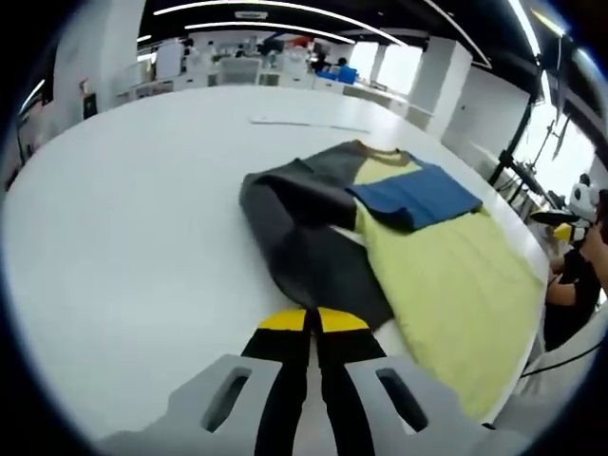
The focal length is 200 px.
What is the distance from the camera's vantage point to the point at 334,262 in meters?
0.156

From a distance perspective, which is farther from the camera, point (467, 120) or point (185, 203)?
point (467, 120)

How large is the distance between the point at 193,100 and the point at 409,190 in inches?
26.43

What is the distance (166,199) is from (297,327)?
0.627ft

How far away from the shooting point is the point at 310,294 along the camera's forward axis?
128 mm

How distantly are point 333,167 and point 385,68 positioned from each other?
19.946 feet

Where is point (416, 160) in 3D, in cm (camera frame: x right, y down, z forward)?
(22.5, -13.8, 37.8)

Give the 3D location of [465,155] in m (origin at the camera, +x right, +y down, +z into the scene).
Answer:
(3.509, -1.580, 3.455)

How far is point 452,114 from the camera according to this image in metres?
3.100

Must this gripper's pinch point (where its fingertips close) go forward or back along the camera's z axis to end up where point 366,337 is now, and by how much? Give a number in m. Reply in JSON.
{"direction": "back", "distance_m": 0.050}

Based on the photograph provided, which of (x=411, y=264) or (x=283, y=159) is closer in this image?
(x=411, y=264)

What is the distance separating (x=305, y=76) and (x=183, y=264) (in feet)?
7.806

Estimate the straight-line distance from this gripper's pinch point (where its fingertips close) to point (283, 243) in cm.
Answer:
4.2

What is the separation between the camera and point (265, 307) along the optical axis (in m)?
0.127

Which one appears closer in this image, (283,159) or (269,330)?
(269,330)

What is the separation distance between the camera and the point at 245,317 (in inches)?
4.67

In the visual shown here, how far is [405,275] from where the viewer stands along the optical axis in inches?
6.38

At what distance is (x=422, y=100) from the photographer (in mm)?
3176

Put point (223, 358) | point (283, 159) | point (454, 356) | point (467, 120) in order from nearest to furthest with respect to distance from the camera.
point (223, 358)
point (454, 356)
point (283, 159)
point (467, 120)

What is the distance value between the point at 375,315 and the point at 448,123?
485.4 cm

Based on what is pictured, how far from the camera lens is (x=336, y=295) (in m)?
0.138

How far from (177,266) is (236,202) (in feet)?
0.287

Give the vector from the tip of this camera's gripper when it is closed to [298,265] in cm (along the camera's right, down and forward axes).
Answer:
(-0.7, -2.2, 1.1)

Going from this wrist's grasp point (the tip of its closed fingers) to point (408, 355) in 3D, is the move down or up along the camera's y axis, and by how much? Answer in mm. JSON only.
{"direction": "down", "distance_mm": 46}

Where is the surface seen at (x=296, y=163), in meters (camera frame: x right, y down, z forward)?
(-0.020, -0.079, 0.257)

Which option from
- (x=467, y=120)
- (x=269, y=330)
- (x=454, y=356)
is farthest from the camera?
(x=467, y=120)

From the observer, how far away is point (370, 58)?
4.276 meters
